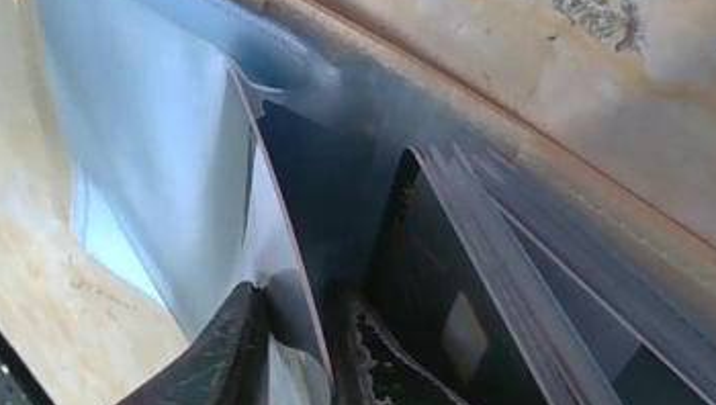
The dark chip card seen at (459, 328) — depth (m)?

0.117

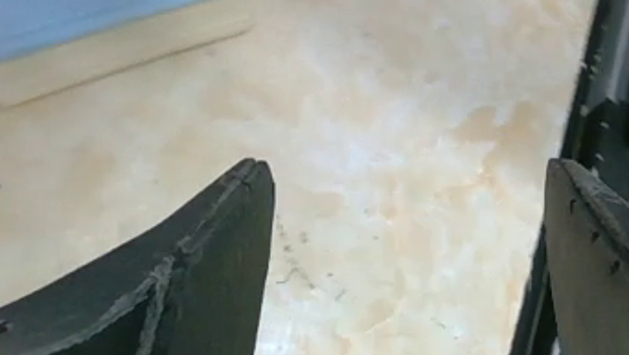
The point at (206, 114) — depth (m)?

0.294

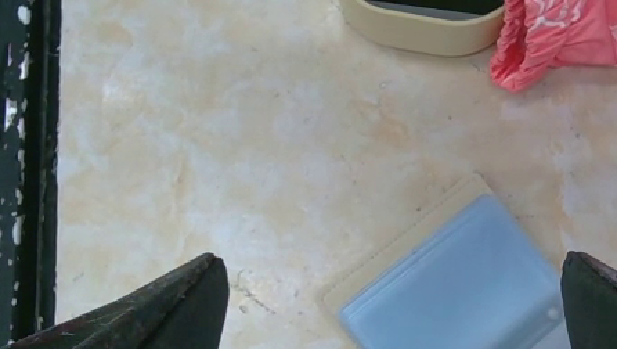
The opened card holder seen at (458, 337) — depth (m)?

0.275

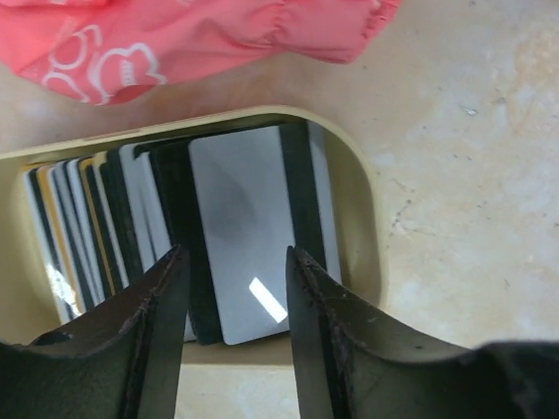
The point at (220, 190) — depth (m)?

0.164

